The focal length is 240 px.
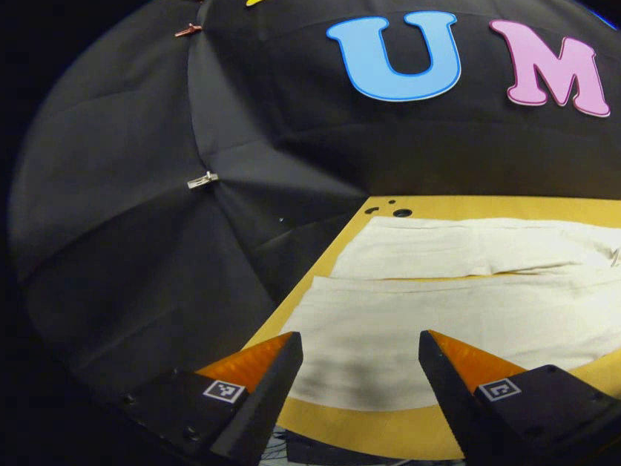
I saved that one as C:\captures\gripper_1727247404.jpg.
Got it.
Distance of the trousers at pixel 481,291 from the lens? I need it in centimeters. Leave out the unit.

25.5

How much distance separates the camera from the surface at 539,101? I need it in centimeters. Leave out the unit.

26.7

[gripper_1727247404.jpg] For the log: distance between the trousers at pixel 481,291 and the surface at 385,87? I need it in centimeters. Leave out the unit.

54.2

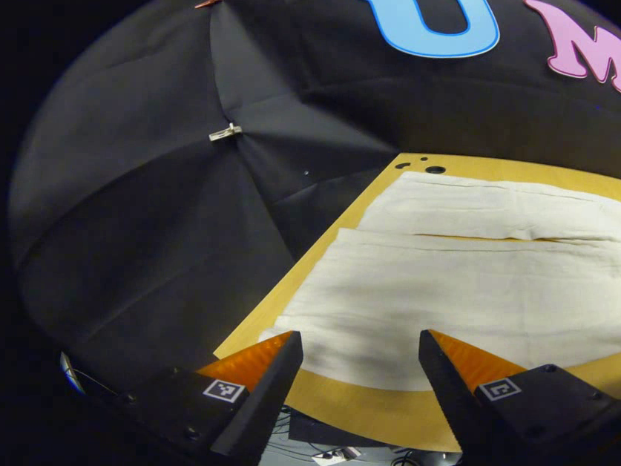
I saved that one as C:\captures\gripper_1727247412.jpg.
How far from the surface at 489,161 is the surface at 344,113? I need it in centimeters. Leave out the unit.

45.2

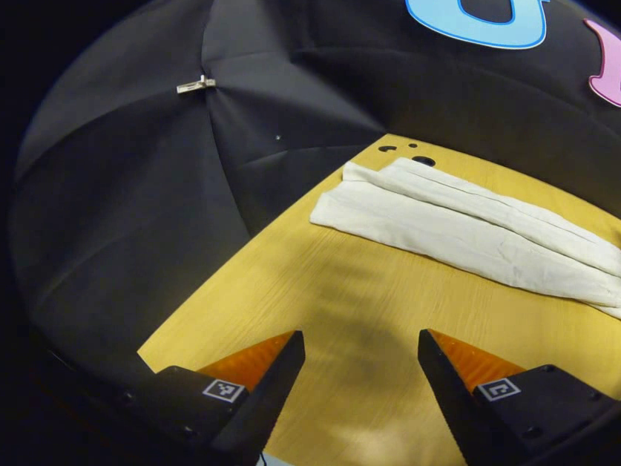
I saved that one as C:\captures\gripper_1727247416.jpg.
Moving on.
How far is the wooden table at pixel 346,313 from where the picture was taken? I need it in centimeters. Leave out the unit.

23.9

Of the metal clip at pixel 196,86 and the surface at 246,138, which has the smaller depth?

metal clip at pixel 196,86

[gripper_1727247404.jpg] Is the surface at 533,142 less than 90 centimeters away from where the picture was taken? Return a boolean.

true

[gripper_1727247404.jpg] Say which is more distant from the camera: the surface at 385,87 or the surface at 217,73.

surface at 217,73

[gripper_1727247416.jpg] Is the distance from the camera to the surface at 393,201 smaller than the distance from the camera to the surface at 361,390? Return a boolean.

false

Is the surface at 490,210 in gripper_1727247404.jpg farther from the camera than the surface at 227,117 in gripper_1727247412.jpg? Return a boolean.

false

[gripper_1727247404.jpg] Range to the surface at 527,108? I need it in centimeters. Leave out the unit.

30.5

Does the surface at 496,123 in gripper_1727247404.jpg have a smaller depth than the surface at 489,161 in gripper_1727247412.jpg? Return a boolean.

true

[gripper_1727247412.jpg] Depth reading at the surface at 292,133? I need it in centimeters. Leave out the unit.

67.3

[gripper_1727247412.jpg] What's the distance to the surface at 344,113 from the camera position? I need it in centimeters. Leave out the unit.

61.5

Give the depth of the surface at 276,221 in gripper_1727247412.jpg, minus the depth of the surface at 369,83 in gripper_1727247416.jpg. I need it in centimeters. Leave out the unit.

33.4

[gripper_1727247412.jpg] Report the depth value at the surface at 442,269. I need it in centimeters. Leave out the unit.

24.2

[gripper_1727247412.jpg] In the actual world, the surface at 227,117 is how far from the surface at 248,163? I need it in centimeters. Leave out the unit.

18.2

